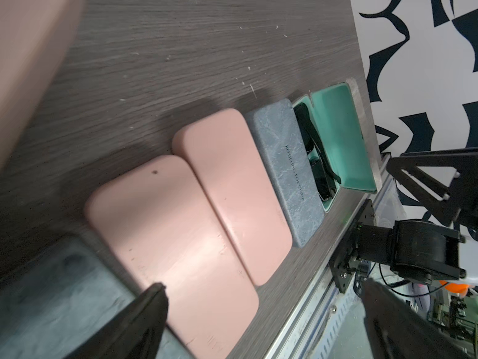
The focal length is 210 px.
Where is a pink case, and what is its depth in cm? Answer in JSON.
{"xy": [150, 213], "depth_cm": 13.8}
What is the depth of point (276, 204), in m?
0.223
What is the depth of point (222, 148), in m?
0.179
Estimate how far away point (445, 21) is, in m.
0.431
